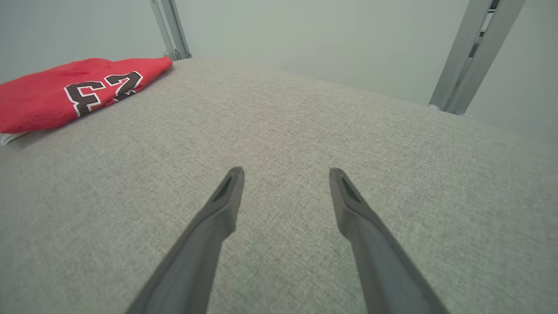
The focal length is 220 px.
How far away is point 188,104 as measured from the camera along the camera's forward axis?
263mm

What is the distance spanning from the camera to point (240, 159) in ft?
0.587

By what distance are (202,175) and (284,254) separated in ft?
0.295

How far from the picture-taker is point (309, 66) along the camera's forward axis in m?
0.630

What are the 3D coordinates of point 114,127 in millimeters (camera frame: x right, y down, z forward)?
(-185, -32, 237)

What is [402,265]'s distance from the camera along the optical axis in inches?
2.35

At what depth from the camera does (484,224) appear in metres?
0.123

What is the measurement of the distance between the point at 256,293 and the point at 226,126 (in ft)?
0.509

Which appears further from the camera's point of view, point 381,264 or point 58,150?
point 58,150

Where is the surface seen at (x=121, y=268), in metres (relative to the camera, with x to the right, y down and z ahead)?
(-0.091, 0.066, 0.122)

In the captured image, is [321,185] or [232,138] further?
[232,138]

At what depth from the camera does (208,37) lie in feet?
2.722

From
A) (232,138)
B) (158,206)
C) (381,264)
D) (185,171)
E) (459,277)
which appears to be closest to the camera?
(381,264)

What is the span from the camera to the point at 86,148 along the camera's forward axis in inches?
8.38

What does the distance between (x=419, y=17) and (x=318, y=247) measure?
513 mm

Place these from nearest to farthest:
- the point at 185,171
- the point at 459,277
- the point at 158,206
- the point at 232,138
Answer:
the point at 459,277 → the point at 158,206 → the point at 185,171 → the point at 232,138

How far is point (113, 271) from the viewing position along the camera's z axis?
121mm

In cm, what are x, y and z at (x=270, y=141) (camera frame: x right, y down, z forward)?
(-0.8, -1.4, 19.5)

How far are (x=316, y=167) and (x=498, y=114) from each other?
19.54 inches

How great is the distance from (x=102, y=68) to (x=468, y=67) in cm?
65.7

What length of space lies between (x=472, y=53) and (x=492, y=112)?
12.9 cm

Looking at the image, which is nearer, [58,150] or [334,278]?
[334,278]

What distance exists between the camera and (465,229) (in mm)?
121
